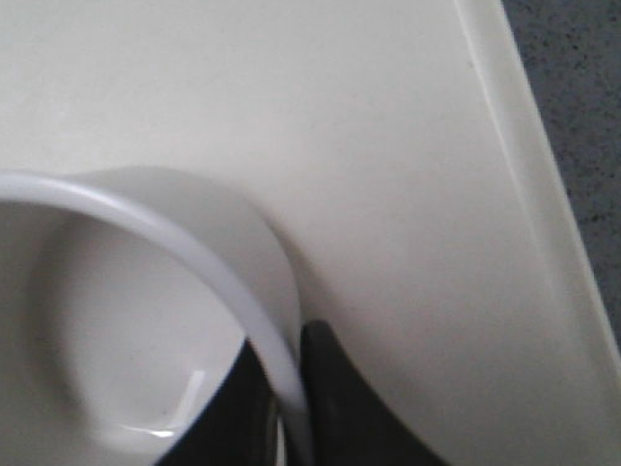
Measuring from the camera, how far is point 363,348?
0.194 metres

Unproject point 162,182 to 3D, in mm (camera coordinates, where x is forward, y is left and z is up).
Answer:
(187, 46, 16)

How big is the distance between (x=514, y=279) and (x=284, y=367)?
124mm

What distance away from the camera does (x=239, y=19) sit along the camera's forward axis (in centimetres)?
19.5

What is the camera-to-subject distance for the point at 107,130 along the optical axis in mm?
191

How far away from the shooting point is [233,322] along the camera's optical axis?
0.578 ft

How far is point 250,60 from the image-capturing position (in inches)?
7.67

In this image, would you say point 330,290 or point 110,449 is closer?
point 110,449

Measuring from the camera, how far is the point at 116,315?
17.4cm

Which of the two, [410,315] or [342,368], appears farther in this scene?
[410,315]

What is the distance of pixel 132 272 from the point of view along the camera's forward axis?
172 millimetres

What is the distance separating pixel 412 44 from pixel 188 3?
0.245ft

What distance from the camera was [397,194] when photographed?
196mm

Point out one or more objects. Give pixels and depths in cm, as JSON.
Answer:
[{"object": "plate", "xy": [265, 73], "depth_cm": 19.5}, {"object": "mug", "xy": [43, 319], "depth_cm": 16.8}]

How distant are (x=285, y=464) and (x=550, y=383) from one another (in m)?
0.131

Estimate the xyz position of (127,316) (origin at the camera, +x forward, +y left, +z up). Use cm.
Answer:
(17.4, 5.3, -2.4)

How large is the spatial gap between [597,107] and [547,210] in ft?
0.136

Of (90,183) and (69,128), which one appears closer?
(90,183)
